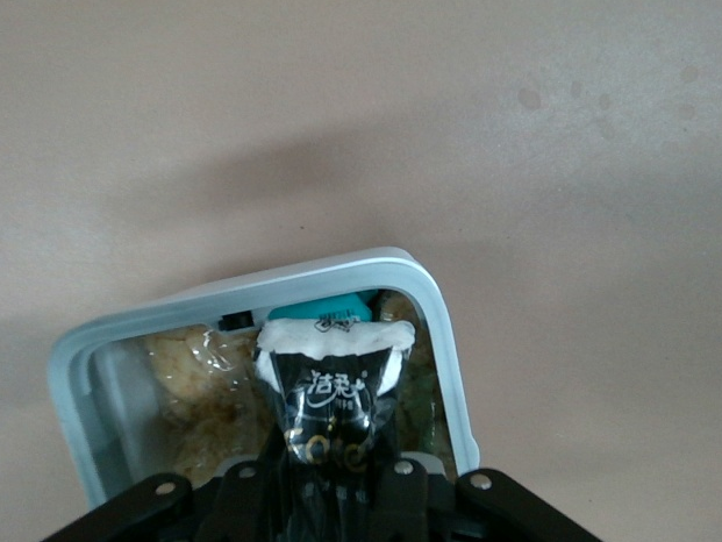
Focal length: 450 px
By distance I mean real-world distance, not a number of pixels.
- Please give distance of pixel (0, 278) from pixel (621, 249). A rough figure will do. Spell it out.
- fifteen inches
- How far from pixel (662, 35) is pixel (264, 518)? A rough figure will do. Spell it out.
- twelve inches
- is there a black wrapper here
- yep
